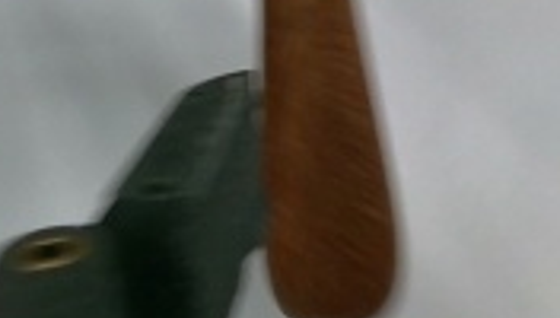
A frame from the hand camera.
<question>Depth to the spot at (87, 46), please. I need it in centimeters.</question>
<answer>Approximately 28.1 cm.</answer>
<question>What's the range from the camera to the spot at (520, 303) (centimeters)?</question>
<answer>Approximately 18.8 cm.</answer>
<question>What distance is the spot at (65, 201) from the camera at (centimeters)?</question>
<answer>Approximately 23.1 cm.</answer>
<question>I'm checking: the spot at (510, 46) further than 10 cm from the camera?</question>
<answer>Yes.</answer>
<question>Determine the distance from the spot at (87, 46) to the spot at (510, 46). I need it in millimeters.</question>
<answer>Approximately 165 mm.</answer>
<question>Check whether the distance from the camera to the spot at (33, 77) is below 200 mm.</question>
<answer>No.</answer>
